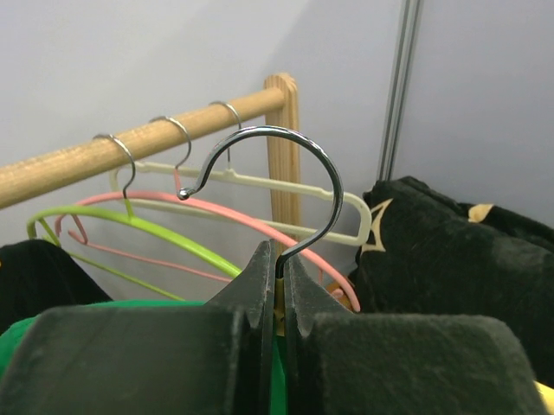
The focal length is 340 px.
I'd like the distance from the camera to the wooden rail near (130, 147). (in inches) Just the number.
11.3
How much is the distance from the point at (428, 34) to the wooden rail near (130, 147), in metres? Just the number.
0.655
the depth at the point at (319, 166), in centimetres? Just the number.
74.6
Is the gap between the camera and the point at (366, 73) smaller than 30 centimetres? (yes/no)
No
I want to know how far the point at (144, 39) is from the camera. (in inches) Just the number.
18.2
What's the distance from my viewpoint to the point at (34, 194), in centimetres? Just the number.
24.4
